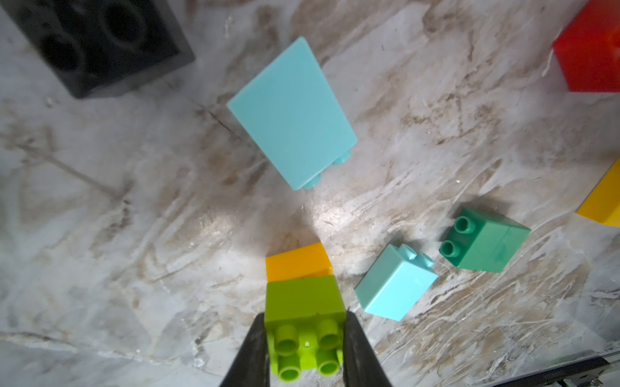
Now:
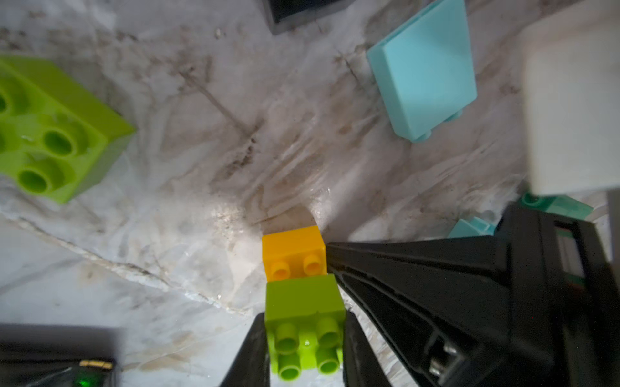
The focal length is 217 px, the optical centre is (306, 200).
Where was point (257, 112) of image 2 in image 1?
[122, 174]
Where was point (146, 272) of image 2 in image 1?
[47, 338]
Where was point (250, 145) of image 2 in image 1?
[125, 207]
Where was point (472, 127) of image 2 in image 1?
[379, 161]
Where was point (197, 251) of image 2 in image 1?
[97, 312]
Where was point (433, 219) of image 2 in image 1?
[360, 254]
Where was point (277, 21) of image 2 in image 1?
[79, 97]
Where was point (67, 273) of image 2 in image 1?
out of view
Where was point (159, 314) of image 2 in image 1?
[75, 374]
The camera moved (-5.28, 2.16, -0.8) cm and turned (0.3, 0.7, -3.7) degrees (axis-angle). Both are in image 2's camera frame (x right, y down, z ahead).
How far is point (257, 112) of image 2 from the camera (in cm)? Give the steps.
Match in image 1: (122, 174)
Lens distortion: small
With the camera's turn undone = (122, 174) rotated by (-0.3, -0.7, 3.7) degrees = (120, 163)
Shift in x = 120 − 257 = -137 px
Pixels from centre = 120 − 306 = -186 px
Depth = (focal length × move right − pixels from centre × move ahead) ÷ shift = (217 × (-5.28) − (-186) × (-0.8)) ÷ (-137) = (-1145.76 − 148.8) ÷ (-137) = -1294.56 ÷ (-137) = 9.4 cm
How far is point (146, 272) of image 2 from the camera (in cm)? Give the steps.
Match in image 1: (47, 338)
Lens distortion: small, but non-square pixels can throw off triangulation
Estimated depth ≈ 11.8 cm
